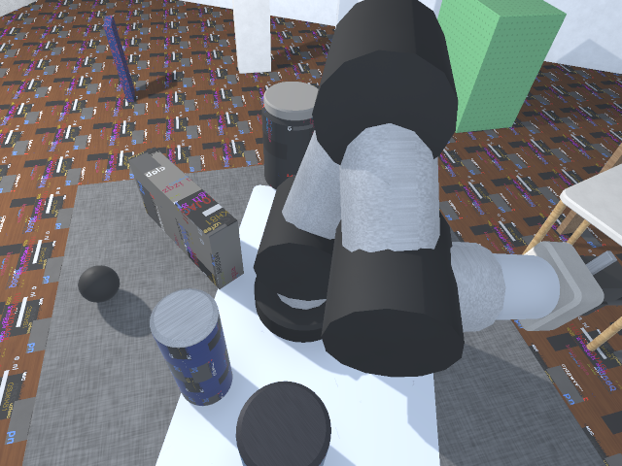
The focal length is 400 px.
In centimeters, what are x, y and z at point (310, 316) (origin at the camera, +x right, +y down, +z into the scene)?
(-0.1, 9.0, 43.3)

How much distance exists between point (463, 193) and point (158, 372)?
1.92 m

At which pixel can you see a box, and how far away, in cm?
[189,216], 43.6 cm

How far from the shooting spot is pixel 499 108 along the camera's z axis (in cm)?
236.3

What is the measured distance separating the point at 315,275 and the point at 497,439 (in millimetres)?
243

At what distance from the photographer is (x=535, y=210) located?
2.00 m

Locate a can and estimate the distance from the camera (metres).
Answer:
(193, 345), 0.304 metres

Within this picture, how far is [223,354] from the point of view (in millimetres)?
354

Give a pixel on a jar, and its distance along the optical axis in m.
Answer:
(287, 128), 0.522 m

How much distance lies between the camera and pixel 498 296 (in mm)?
273

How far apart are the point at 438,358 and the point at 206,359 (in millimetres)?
186

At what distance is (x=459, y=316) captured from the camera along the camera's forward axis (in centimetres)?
24.0

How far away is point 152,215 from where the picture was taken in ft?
1.81

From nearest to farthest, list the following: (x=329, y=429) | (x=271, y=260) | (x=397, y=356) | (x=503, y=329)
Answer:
(x=397, y=356)
(x=329, y=429)
(x=271, y=260)
(x=503, y=329)

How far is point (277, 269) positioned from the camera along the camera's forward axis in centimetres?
36.7

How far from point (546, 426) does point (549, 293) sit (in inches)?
7.51

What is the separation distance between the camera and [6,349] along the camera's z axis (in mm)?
1376

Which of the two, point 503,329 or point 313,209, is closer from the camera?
point 313,209

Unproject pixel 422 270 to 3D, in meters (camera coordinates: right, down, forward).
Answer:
(0.066, 0.022, 0.237)

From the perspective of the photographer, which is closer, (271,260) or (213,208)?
(271,260)

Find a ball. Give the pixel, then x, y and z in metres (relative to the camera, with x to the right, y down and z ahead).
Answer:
[98,283], at (-0.235, 0.056, 0.443)
